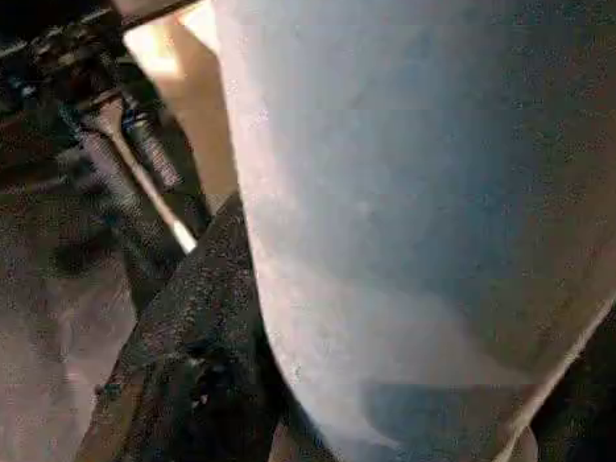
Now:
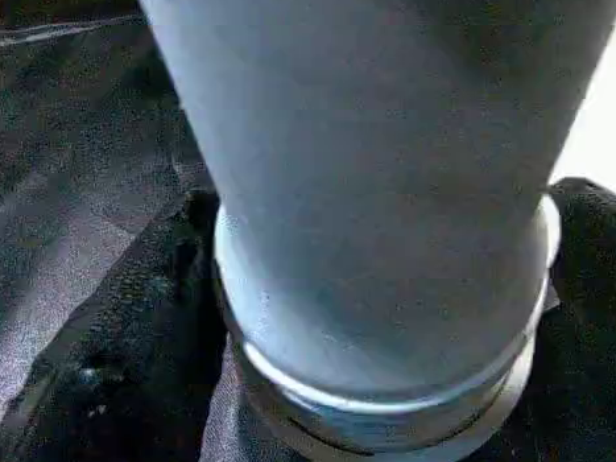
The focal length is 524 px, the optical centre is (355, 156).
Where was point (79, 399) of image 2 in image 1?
on the gripper
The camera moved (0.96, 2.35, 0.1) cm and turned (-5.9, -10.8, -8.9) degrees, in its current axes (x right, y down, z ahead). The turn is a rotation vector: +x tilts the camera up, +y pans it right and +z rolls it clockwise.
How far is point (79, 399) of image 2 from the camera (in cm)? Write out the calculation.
Same point in image 1: it moves with the camera, so can't triangulate
Estimated depth ≈ 5.8 cm
